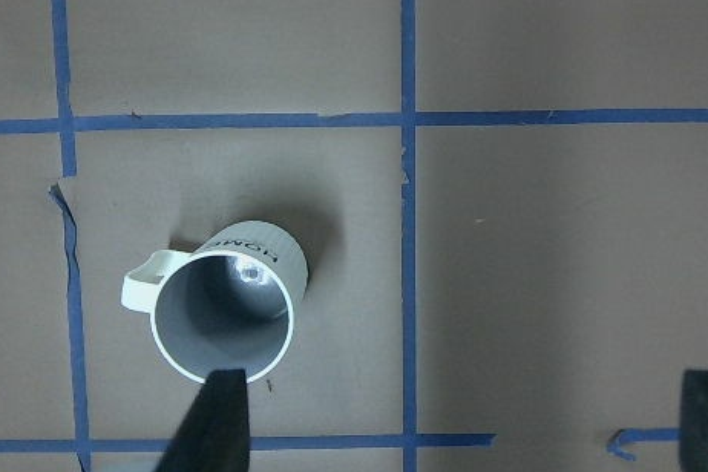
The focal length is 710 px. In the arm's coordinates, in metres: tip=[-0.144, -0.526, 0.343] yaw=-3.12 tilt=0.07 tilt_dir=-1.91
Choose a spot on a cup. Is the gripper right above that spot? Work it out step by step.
Cup: pixel (218, 302)
Spot straight below the gripper: (414, 190)
Offset right in the picture ~ -0.143 m
Offset up in the picture ~ -0.077 m
Picture right, in the arm's axes = (cos(yaw), sin(yaw)) = (cos(-3.12), sin(-3.12)) = (-1.000, -0.022)
Picture up, in the arm's axes = (-sin(yaw), cos(yaw)) = (0.022, -1.000)
Move = offset right * picture right + offset up * picture up = -0.143 * (-1.000, -0.022) + (-0.077) * (0.022, -1.000) = (0.141, 0.080) m
New position = tip + move = (-0.144, -0.526) + (0.141, 0.080) = (-0.003, -0.446) m
Length of the move = sqrt(0.141**2 + 0.080**2) = 0.162 m
Lined up (within 0.02 m)? 0.162 >= 0.02, so no
